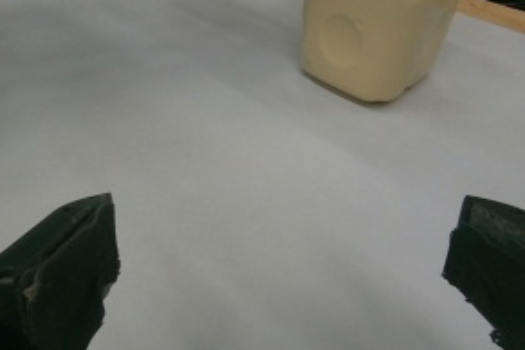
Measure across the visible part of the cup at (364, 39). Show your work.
Real size ≈ 9.4 cm
Edges: (302, 39), (442, 39)
Size in pixels = 442 - 302 = 140 px
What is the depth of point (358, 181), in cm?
22.8
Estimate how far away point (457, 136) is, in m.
0.252
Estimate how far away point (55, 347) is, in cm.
6.7
